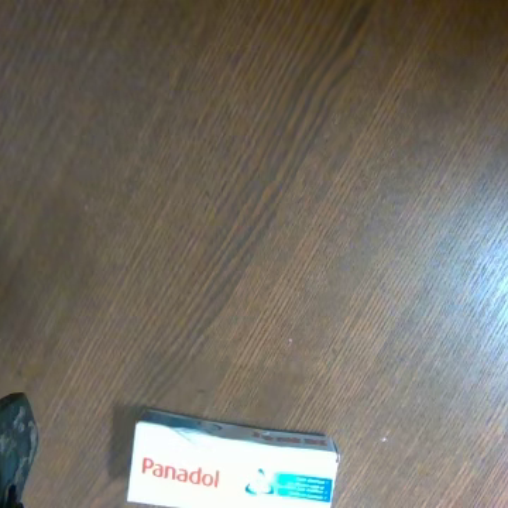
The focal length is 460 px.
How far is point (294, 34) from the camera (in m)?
0.280
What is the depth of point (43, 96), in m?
0.289
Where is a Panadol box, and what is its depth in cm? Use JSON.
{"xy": [205, 463], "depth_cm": 26.7}
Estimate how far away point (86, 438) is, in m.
0.302
